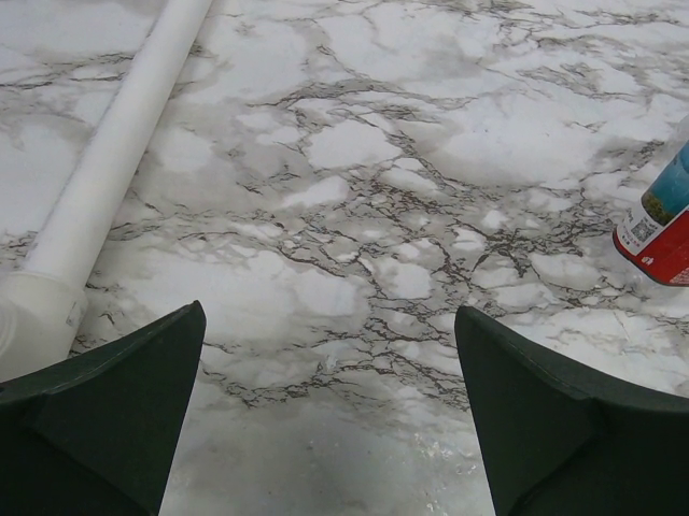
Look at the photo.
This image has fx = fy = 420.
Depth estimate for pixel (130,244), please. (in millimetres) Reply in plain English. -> The depth is 215 millimetres.
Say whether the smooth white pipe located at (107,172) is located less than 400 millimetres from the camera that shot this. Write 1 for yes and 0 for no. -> 1
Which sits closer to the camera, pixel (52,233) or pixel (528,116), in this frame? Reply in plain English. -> The closer one is pixel (52,233).
